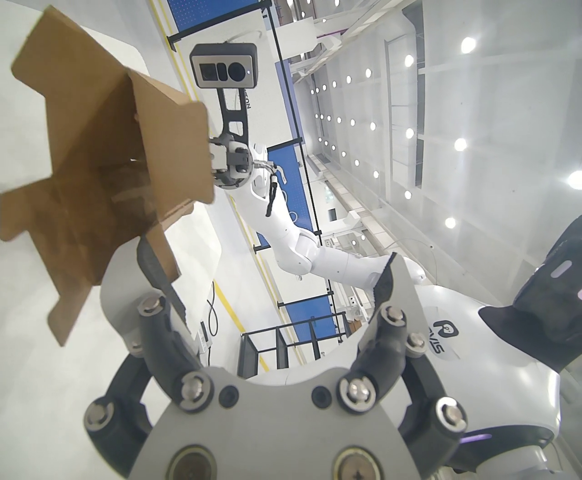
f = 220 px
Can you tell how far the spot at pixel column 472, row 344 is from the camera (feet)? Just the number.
1.0
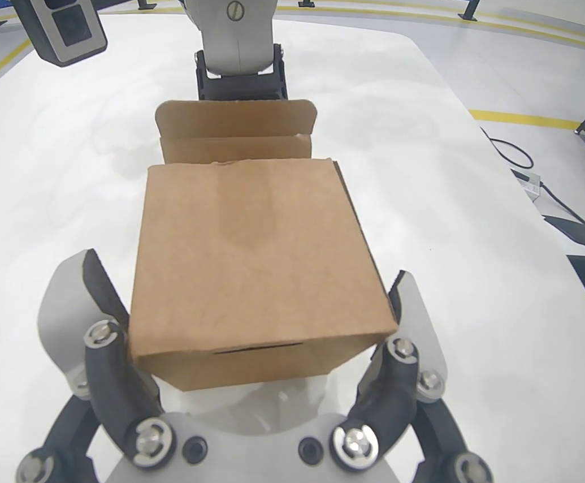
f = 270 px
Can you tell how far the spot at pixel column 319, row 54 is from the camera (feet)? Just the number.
1.3
